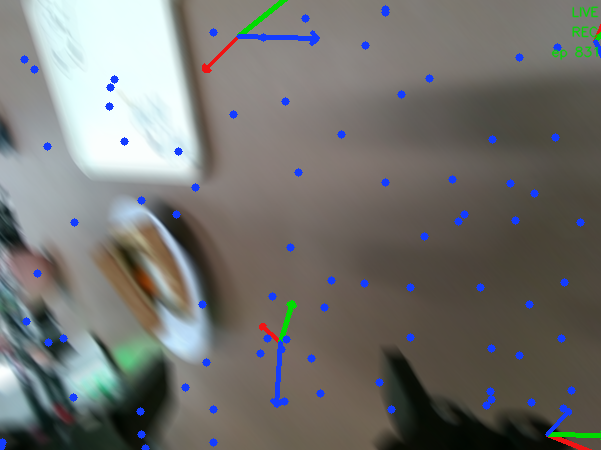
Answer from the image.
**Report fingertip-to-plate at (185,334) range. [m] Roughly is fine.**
Roughly 0.36m

